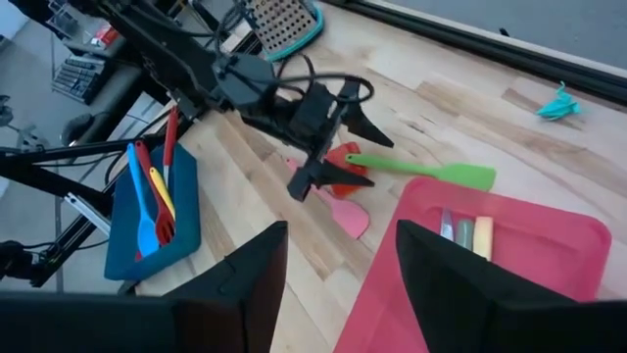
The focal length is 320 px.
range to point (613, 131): 35.0 cm
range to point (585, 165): 35.0 cm
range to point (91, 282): 212.2 cm
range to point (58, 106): 112.4 cm
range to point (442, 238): 8.8 cm
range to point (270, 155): 60.4 cm
